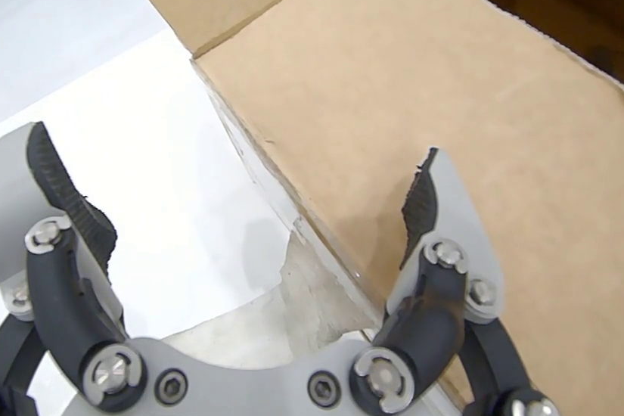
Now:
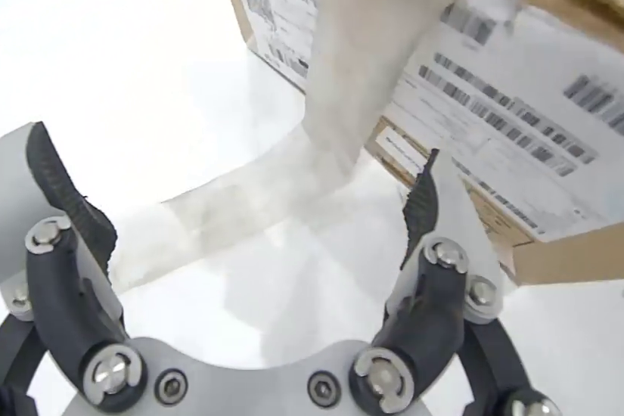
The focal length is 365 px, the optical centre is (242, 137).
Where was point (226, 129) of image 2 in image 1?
[221, 272]
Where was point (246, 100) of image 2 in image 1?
[242, 245]
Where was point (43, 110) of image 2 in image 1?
hidden
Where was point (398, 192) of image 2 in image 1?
hidden
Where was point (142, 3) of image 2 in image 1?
[159, 128]
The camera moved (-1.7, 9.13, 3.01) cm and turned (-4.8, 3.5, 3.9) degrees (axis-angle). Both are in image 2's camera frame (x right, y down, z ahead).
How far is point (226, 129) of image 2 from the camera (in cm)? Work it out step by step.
In image 1: (221, 272)
Lens distortion: small
With the camera's turn undone = (221, 272) rotated by (4.8, -3.5, -3.9) degrees = (207, 241)
Parallax in y = 241 - 129 = 112 px
Pixels from centre = 241 - 137 = 104 px
Depth = (focal length * move down - pixels from centre * move ahead) / parallax = (365 * 9.13 - 104 * 3.01) / 112 = (3332.45 - 313.04) / 112 = 3019.41 / 112 = 27.0 cm
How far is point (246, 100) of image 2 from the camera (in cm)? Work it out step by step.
In image 1: (242, 245)
Lens distortion: small
With the camera's turn undone = (242, 245) rotated by (4.8, -3.5, -3.9) degrees = (226, 213)
Parallax in y = 213 - 100 = 113 px
Pixels from centre = 213 - 137 = 76 px
Depth = (focal length * move down - pixels from centre * move ahead) / parallax = (365 * 9.13 - 76 * 3.01) / 113 = (3332.45 - 228.76) / 113 = 3103.69 / 113 = 27.5 cm
